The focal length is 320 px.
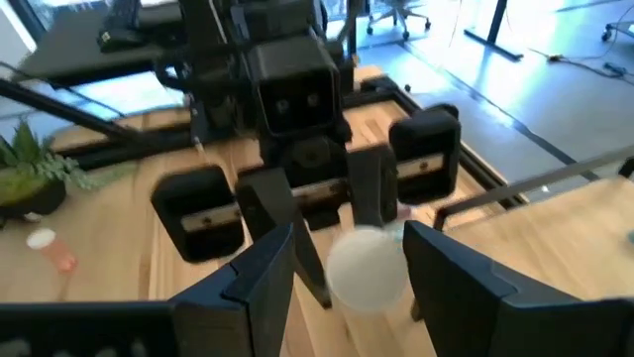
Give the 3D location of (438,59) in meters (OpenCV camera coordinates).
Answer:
(1.023, -1.072, 2.864)

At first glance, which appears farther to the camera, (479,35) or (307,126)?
(479,35)

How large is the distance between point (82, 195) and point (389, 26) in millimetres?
3597

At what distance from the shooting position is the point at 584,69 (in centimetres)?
254.2

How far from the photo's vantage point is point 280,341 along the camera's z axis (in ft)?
0.28

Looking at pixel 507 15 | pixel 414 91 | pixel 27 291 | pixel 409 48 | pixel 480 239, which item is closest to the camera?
pixel 480 239

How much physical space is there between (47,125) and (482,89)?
8.414 ft

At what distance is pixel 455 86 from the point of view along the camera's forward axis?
2471mm

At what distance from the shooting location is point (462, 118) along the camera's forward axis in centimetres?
214.7

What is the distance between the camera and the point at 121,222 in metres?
0.49

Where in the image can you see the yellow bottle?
(366, 267)

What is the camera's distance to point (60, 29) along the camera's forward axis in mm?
989

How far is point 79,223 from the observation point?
0.49 m

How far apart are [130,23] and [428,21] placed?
3.30 m

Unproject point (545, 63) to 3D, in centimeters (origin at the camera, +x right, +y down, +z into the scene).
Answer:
(185.0, -96.0, 266.0)

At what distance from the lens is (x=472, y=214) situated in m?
0.29

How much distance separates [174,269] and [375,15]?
12.055 ft

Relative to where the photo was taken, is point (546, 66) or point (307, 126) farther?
point (546, 66)
